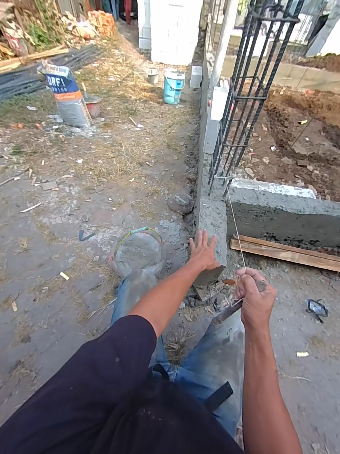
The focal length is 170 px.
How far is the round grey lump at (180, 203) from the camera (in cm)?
134.7
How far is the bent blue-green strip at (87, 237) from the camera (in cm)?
108.6
